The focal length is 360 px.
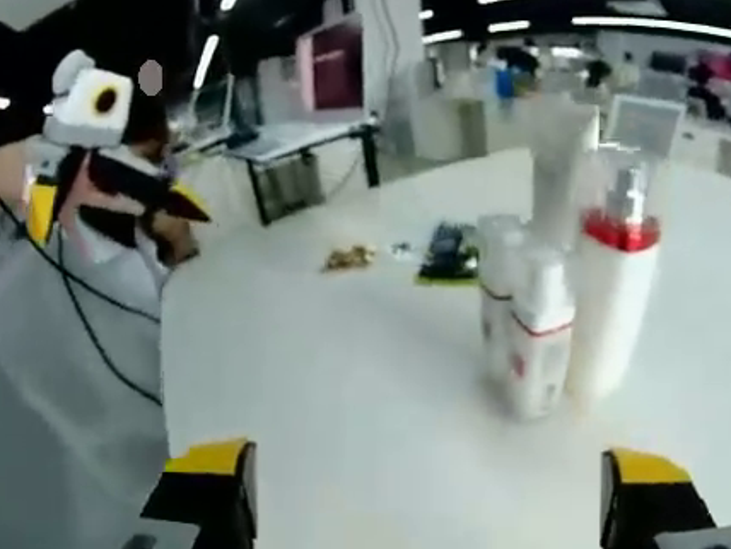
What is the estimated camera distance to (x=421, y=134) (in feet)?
11.902

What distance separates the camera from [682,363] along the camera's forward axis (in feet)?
0.643

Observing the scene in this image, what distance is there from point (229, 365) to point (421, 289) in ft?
0.668

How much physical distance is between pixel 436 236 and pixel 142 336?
1.373 feet

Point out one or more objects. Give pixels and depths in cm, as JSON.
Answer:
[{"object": "white table", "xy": [374, 489], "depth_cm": 18.8}, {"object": "red-collared pump bottle", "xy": [614, 293], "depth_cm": 15.6}]

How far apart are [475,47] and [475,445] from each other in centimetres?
470.6

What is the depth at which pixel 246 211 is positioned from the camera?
1.814m

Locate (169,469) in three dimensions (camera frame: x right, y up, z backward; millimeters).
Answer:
(-61, -55, -85)

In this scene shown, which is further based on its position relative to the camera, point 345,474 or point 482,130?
point 482,130

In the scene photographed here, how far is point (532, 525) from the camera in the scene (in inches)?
5.64

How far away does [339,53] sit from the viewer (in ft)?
2.300

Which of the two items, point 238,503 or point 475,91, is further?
point 475,91

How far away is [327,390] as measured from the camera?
0.884 ft

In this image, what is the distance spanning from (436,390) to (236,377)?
17.6cm

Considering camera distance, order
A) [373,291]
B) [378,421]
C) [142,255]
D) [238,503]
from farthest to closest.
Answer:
1. [142,255]
2. [373,291]
3. [378,421]
4. [238,503]

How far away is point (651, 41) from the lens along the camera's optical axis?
7.337 ft

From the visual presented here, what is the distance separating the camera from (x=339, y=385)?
0.272 meters

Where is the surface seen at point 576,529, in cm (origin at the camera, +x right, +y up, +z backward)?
(10.5, -13.7, -13.2)
